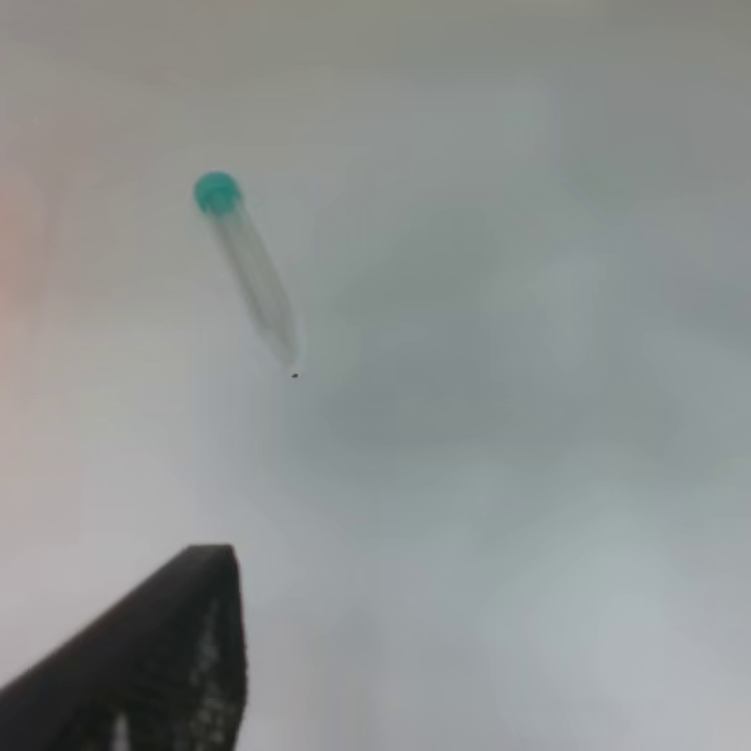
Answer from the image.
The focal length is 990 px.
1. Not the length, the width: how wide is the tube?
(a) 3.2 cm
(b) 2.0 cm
b
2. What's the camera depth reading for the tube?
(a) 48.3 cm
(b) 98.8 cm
a
